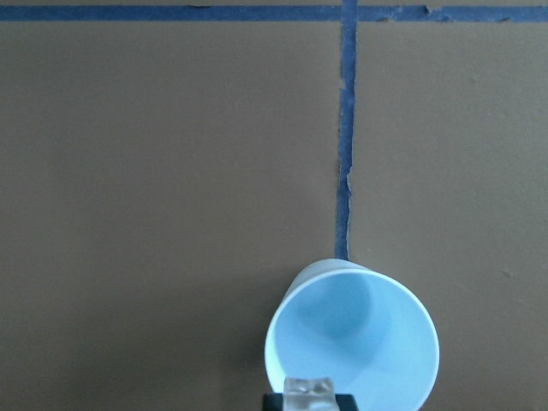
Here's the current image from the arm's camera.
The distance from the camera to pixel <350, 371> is 225 millimeters.
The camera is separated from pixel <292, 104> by 252 millimeters.
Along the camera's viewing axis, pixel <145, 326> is 262 millimeters out.
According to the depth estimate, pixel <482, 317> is 255 millimeters from the camera.
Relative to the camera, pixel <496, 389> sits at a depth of 256 millimeters.
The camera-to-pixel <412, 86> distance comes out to 249 millimeters.
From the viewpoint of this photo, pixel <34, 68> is 255 millimeters away.
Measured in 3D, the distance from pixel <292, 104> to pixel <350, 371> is 164 millimeters.
